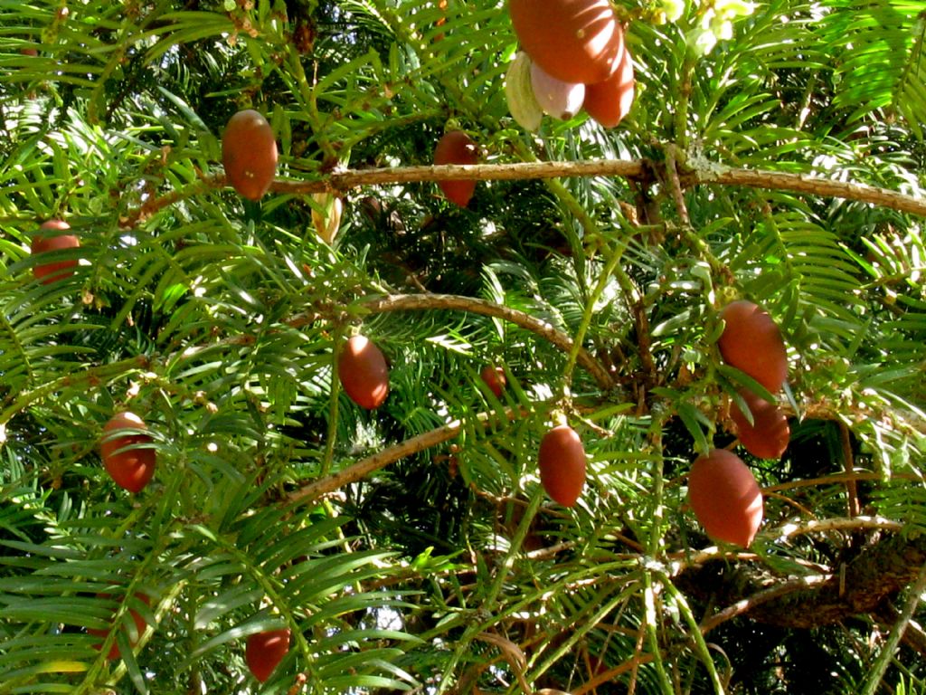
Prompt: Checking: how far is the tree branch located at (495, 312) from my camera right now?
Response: 49.9 centimetres.

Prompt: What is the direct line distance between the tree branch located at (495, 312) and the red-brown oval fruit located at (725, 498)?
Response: 11.9 centimetres.

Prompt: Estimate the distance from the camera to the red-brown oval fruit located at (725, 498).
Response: 40.6 centimetres.

